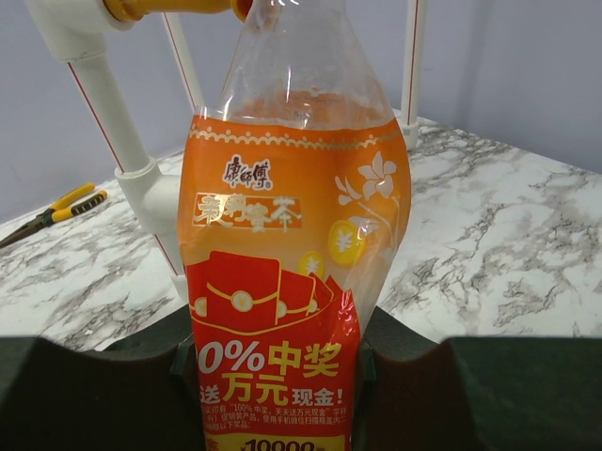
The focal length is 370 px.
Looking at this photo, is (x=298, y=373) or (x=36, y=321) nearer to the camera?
(x=298, y=373)

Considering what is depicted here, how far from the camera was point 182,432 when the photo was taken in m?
0.07

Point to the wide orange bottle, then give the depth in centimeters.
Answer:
(281,283), 7.4 centimeters

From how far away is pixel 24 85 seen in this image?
0.52 m

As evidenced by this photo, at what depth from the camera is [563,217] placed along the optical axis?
459mm

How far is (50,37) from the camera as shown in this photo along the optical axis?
219 millimetres

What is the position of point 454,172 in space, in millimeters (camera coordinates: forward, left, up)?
(557, -228, 88)

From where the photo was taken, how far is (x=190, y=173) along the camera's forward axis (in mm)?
74

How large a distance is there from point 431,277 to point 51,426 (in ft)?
1.33

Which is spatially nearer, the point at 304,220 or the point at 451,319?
the point at 304,220

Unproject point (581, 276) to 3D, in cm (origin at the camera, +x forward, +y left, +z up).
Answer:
(38.8, -29.6, -5.0)

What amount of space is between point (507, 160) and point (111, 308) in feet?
1.94

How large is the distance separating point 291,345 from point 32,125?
64.9cm

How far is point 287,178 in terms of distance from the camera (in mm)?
76

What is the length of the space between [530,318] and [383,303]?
14.1 cm

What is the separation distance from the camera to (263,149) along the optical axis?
7.6 centimetres

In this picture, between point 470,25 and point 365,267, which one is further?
point 470,25

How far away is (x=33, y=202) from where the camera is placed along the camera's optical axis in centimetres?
59.5
